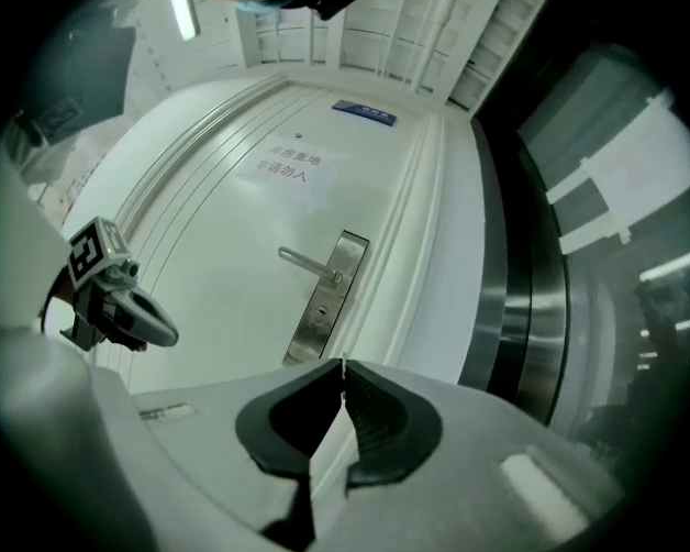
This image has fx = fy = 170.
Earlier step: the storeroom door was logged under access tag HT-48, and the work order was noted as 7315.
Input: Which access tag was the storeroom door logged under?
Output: The storeroom door was logged under access tag HT-48.
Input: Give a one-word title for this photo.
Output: Door
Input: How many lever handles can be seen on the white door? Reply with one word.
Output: One
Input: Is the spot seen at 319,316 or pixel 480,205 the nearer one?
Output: spot seen at 319,316
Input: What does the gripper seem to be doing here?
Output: It seems to be approaching a closed white door, perhaps to open it.
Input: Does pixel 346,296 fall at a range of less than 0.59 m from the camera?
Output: Yes
